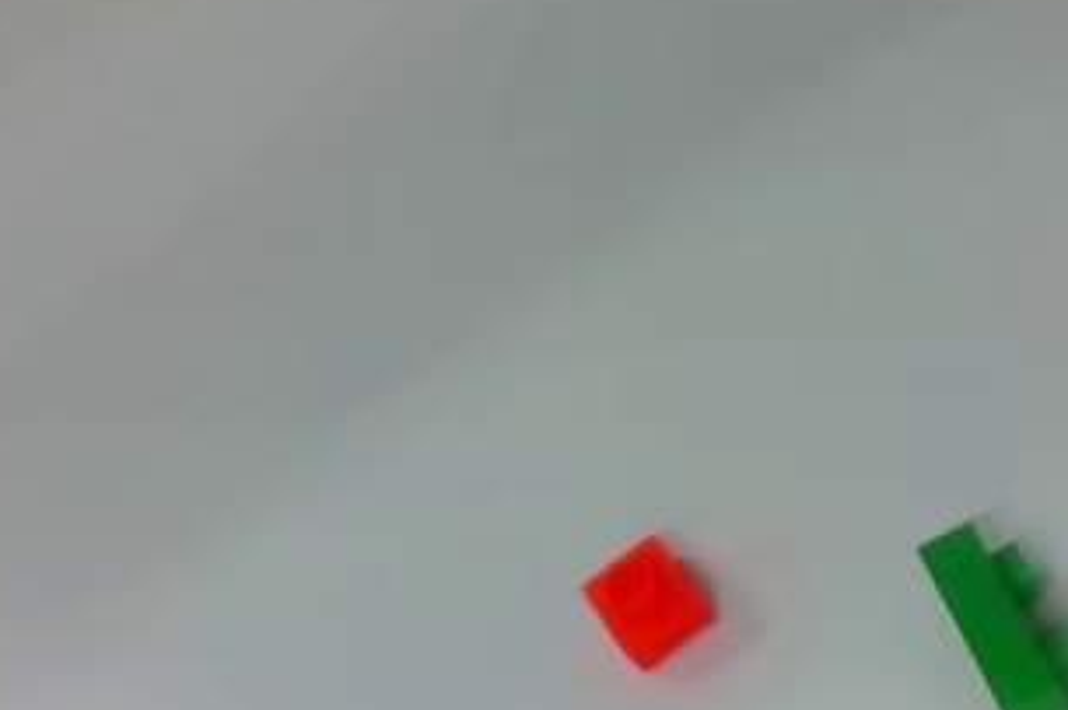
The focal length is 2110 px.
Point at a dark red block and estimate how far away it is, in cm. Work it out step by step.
Location: (653, 603)
Edge pixels: (616, 560), (680, 642)
Size in the image = √((680 − 616)² + (642 − 560)²) = 104 px
True size ≈ 1.8 cm
Depth = focal length × true size / size in the image = 2110 × 1.8 / 104 = 36.5 cm
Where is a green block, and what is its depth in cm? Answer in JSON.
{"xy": [1034, 666], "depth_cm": 30.8}
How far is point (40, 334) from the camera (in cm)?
44.9
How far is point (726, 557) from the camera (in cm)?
35.4
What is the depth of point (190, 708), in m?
0.386
